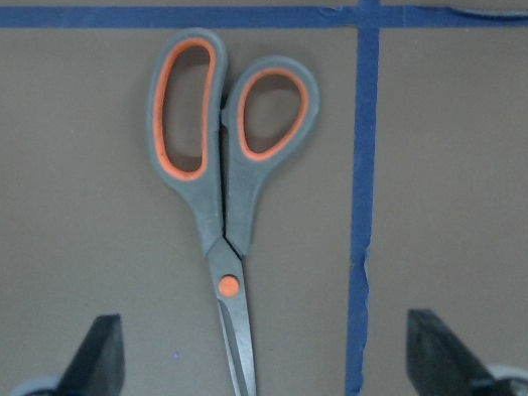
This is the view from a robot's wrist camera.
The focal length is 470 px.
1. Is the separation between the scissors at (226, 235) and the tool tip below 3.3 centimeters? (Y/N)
N
